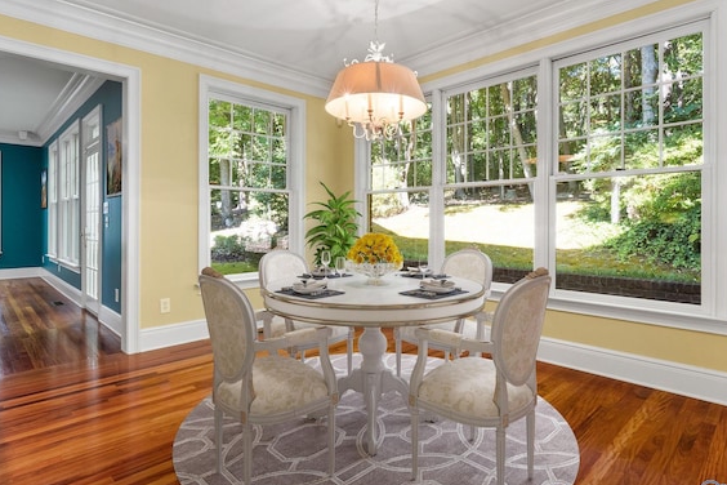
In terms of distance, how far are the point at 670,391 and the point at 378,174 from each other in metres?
3.36

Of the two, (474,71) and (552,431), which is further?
(474,71)

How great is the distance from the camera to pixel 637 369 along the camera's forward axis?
9.94 feet

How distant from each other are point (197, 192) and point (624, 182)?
3.69 metres

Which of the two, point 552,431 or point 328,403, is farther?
point 552,431

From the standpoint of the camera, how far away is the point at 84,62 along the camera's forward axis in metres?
3.42

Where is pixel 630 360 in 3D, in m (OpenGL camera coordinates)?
(1.92, -0.84, -3.06)

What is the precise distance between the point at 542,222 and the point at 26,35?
4.28 meters

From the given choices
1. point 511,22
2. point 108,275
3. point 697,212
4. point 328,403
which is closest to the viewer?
point 328,403

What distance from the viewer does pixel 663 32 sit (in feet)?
9.64

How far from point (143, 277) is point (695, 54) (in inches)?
180

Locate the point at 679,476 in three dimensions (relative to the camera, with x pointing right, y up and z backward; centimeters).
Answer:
(143, -105, -193)

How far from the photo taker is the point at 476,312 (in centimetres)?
217

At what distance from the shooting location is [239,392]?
1.81 m

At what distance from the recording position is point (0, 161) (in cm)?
816

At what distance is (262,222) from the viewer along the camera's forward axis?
4824 millimetres

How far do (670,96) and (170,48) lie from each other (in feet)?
13.4

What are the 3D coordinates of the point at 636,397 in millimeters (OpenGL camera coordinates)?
(1779, -1011, -2789)

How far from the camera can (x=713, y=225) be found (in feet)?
8.91

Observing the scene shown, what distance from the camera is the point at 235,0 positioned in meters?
3.24

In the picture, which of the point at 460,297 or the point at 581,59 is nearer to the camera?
the point at 460,297

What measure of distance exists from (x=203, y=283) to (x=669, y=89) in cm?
328

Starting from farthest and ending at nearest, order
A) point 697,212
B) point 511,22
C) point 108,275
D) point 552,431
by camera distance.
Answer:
point 108,275, point 511,22, point 697,212, point 552,431
